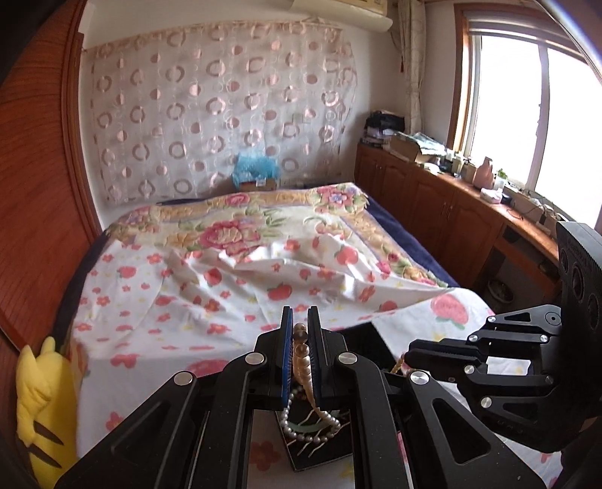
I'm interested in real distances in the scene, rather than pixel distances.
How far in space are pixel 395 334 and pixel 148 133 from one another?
1984 millimetres

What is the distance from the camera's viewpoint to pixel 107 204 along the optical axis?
146.7 centimetres

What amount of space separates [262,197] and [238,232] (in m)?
0.33

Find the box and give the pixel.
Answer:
[320,447]

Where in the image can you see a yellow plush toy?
[41, 406]

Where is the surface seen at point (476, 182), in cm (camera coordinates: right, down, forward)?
(121.1, -50.7, 119.6)

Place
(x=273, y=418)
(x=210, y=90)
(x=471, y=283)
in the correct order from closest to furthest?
(x=273, y=418)
(x=471, y=283)
(x=210, y=90)

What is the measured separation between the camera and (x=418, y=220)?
1515 millimetres

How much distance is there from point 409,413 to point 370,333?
0.19m

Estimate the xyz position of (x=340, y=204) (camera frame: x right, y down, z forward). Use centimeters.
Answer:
(21.9, -28.5, 125.2)

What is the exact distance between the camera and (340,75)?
1520 mm

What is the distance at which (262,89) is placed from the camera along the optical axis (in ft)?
4.80

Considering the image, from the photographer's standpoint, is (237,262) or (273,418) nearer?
(273,418)

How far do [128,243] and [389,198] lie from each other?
1.82 m

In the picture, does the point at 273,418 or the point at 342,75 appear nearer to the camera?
the point at 273,418

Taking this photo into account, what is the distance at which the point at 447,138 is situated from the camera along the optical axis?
1437 mm

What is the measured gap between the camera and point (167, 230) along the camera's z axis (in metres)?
0.96

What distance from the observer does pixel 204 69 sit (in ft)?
3.93

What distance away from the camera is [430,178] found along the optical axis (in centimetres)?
132.9

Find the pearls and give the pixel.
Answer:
(302,356)
